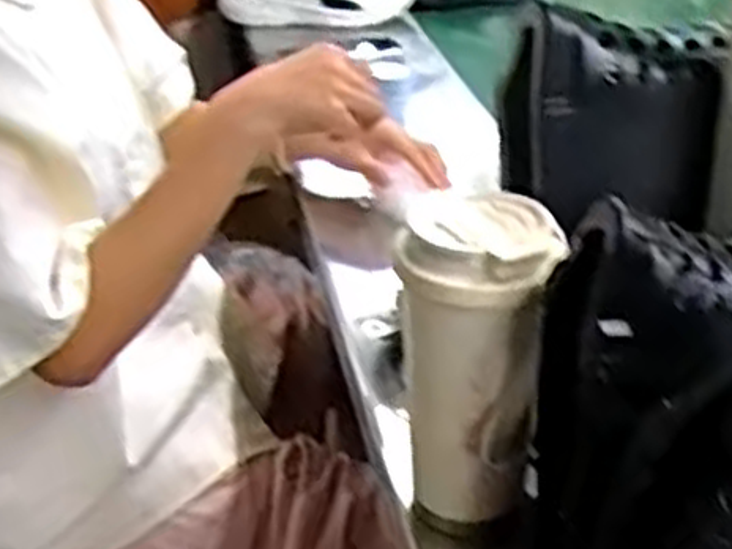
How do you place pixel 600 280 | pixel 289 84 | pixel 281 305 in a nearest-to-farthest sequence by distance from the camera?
1. pixel 600 280
2. pixel 289 84
3. pixel 281 305

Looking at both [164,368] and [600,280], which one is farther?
[164,368]

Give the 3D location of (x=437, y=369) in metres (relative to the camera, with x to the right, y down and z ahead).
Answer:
(0.038, 0.050, 0.572)

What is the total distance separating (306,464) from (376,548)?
92mm

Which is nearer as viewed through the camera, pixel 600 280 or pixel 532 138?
pixel 600 280

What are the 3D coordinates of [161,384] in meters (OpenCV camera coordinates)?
(-0.174, 0.094, 0.954)

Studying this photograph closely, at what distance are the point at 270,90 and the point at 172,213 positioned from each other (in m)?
0.112

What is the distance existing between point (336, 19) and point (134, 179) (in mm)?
653

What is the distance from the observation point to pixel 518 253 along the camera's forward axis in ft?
1.716

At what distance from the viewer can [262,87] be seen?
2.544 feet

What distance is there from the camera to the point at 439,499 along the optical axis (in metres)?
0.627

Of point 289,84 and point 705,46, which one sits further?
point 289,84

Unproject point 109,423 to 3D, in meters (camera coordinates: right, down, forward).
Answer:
(-0.198, 0.115, 0.866)

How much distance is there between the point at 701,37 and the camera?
569 millimetres

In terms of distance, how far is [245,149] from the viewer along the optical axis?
772mm

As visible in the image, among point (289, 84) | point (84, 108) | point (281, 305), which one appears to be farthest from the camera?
point (281, 305)

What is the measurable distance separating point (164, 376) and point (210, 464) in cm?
8.7

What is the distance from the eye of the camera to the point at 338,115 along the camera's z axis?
792mm

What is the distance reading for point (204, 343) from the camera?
100.0cm

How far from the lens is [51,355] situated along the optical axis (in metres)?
0.755

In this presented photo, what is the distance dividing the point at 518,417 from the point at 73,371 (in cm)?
34.9

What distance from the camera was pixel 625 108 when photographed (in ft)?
1.853

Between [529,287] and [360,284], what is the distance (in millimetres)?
570
